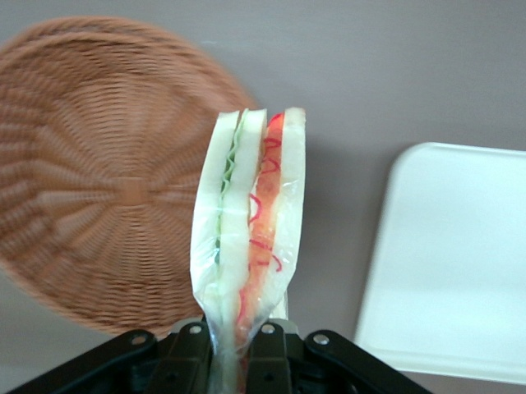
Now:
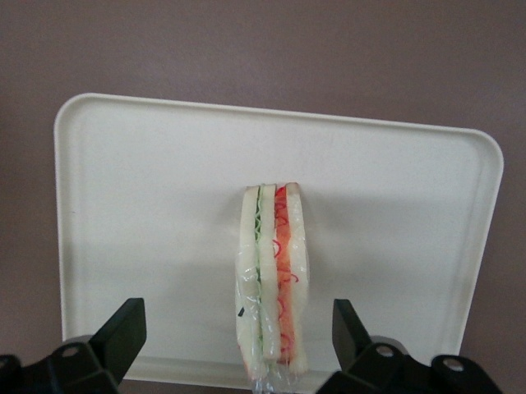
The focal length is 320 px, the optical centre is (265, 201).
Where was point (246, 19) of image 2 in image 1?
out of view
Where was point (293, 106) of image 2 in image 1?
out of view
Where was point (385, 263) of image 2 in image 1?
out of view
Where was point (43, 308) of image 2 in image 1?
[336, 311]
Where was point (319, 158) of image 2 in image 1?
out of view
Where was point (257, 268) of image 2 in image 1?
moved
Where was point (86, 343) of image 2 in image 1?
on the gripper
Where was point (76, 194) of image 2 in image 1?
[388, 222]
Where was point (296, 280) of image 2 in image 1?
moved
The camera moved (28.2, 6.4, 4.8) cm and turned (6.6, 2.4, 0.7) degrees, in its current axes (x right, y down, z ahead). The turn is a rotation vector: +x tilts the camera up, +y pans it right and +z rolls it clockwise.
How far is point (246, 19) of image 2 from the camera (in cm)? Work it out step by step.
In image 1: out of view, so can't triangulate
Depth ≈ 25.5 cm
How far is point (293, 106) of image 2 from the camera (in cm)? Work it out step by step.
In image 1: out of view, so can't triangulate
Depth ≈ 26.7 cm
